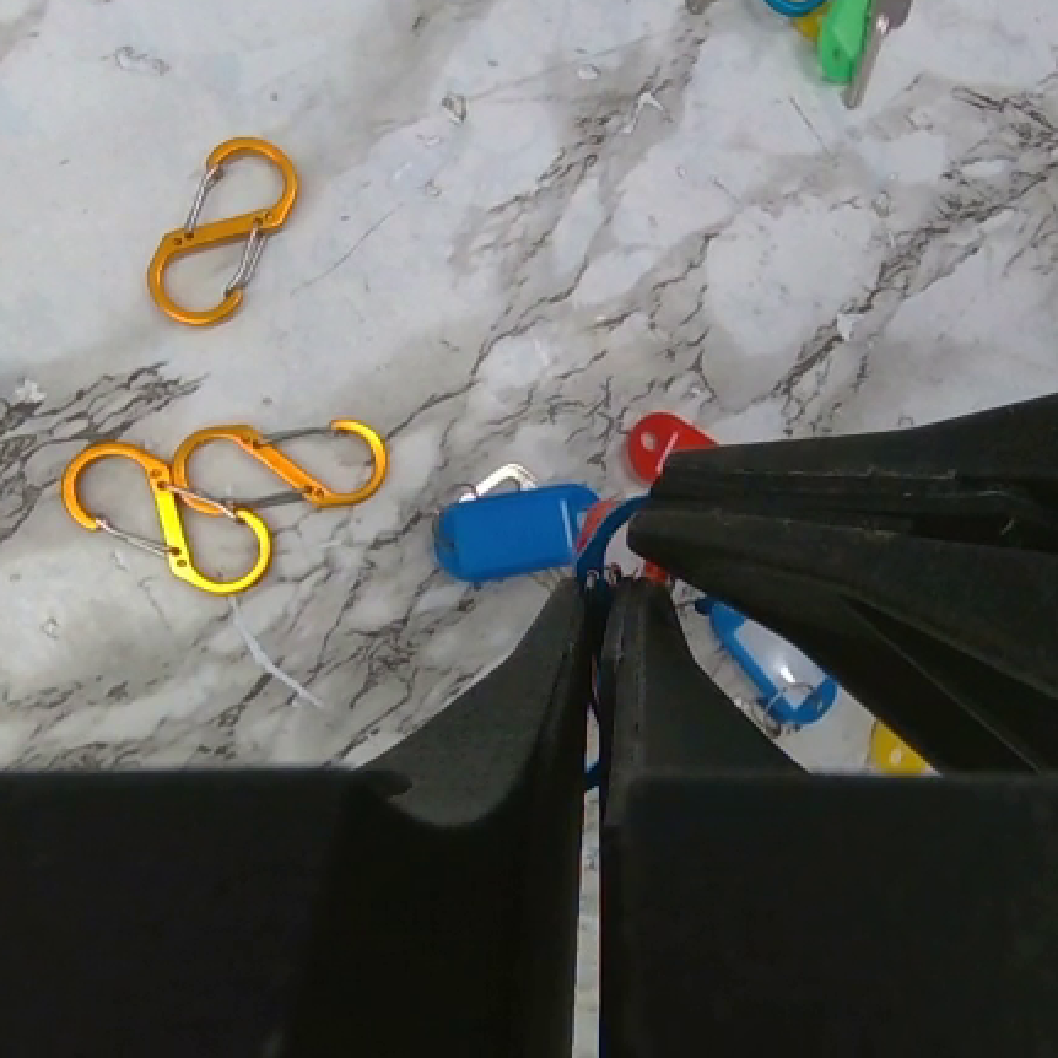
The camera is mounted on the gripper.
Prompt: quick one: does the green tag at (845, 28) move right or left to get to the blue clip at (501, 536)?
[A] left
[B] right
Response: [A]

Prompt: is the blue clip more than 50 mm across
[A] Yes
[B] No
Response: [B]

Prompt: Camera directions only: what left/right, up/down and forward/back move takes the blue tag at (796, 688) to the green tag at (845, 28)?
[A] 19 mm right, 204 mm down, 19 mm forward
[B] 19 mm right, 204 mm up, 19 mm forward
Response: [B]

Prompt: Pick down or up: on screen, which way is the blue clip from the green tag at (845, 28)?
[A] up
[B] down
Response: [B]

